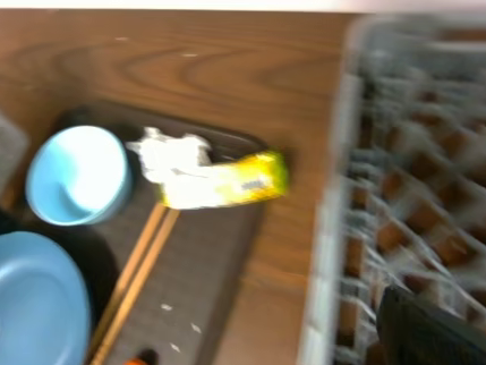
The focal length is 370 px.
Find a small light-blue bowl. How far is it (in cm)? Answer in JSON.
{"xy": [79, 178], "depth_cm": 46.9}
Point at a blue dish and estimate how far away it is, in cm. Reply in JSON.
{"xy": [17, 263], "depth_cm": 43.9}
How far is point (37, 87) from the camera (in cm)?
54.9
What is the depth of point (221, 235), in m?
0.40
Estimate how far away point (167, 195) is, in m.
0.40
